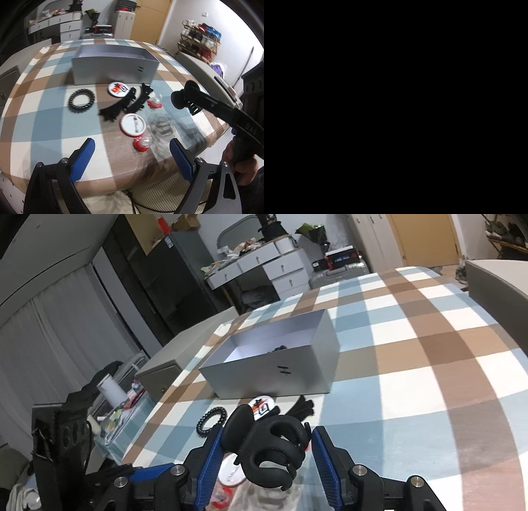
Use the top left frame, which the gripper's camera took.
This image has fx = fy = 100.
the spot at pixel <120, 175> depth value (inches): 4.3
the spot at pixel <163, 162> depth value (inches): 5.1
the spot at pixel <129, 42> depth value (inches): 19.7
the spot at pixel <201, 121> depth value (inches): 8.1
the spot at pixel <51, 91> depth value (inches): 6.4
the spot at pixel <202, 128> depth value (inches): 7.5
